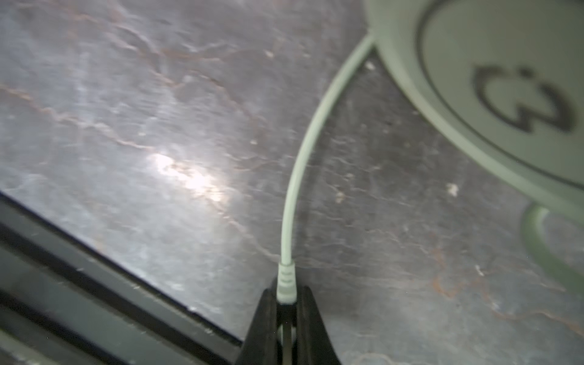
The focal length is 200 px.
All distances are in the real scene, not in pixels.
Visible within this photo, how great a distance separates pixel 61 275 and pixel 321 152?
0.14m

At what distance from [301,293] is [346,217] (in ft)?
0.12

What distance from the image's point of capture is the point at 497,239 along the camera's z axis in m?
0.09

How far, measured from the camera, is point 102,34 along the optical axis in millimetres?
84

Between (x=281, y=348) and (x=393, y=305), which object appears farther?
(x=393, y=305)

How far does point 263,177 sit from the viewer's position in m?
0.09

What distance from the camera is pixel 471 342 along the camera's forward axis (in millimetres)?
101

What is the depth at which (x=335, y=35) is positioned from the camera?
0.273 feet

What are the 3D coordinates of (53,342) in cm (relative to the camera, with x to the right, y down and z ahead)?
(-11.6, 7.6, 10.2)

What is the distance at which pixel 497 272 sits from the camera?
0.316 ft

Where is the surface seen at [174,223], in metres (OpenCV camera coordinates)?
(-0.051, 0.018, 0.094)

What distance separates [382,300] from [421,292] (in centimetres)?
1.9

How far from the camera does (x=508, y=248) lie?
0.311 feet

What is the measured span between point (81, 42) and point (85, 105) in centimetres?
2.4

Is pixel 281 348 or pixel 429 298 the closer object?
pixel 281 348

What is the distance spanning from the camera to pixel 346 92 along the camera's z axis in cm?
8.6

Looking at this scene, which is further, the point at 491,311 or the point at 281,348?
the point at 491,311
